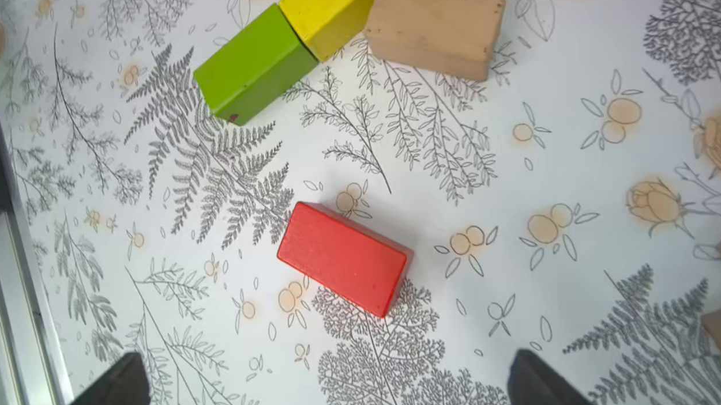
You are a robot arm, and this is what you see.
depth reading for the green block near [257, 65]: 8.6 inches.
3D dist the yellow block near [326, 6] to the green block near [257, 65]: 1.9 inches.
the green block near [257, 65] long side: 2.5 inches.
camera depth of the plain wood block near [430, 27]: 7.4 inches.
